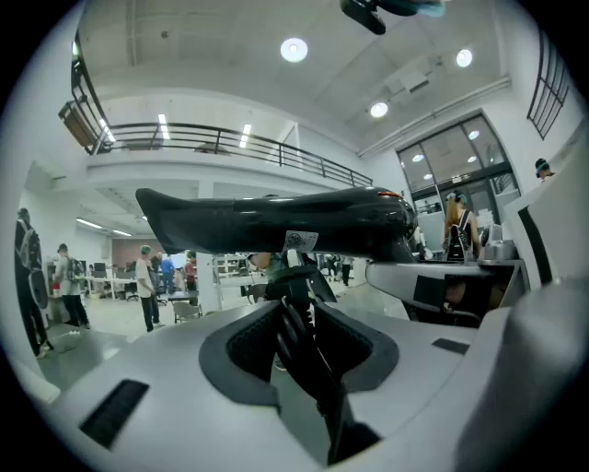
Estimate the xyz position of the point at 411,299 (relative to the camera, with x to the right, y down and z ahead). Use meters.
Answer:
(0.094, 0.054, 0.088)

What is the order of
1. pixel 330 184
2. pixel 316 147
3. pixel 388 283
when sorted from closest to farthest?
1. pixel 388 283
2. pixel 330 184
3. pixel 316 147

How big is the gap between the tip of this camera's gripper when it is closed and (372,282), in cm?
7.3

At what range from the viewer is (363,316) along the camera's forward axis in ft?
0.251

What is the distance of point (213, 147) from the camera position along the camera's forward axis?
6.730ft

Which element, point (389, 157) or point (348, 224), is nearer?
point (348, 224)

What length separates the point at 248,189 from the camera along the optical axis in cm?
223.7

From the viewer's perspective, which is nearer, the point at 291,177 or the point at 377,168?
the point at 291,177

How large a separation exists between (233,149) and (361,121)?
14.814 ft

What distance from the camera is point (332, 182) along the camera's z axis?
3.212 metres

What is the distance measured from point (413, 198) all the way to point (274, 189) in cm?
492.8

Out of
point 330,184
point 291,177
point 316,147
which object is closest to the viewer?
point 291,177

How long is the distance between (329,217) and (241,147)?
3.035 metres

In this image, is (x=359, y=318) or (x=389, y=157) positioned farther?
(x=389, y=157)

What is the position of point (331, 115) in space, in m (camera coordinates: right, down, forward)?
(1.201, -3.951, 3.813)

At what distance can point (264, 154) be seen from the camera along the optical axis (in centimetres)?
276.4

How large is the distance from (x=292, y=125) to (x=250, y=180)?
8.964ft

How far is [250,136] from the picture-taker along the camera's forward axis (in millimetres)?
2560

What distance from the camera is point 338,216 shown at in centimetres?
12.1

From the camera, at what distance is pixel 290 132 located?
3.608m

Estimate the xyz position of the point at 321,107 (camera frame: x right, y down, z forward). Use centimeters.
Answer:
(79.7, -391.9, 345.1)

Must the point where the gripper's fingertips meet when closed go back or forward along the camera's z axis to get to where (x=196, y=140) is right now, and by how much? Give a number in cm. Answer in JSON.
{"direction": "forward", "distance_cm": 185.8}

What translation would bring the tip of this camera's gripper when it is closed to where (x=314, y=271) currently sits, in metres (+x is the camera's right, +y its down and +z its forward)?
(0.007, -0.022, -0.001)

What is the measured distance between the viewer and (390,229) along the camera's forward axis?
0.124 m

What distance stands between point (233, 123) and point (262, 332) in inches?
181.10

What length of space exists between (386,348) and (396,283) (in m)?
0.077

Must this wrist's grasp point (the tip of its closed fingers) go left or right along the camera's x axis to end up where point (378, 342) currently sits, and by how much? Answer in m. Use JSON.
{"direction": "right", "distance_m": 0.031}
